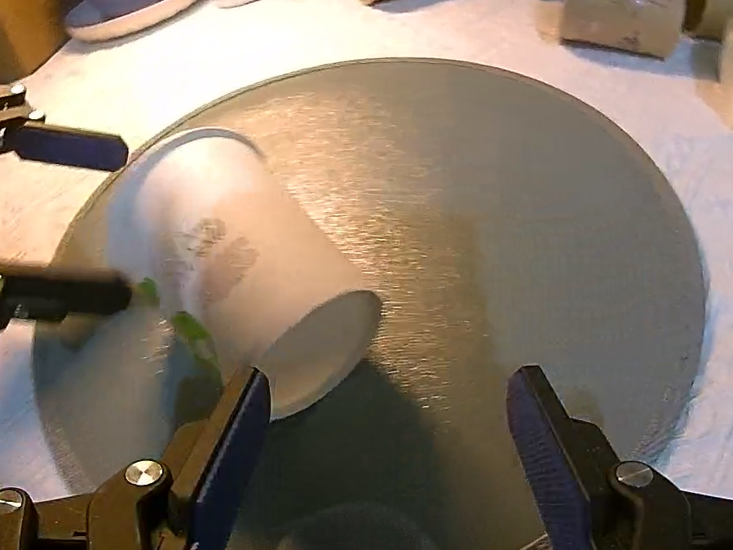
Which half of the frame is the better place to drop a tool that must not touch the white paper cup, left or right?
Answer:
right
Measured horizontally, which side edge of the photo is a shorter distance from the white paper cup: left or right?
Answer:
left
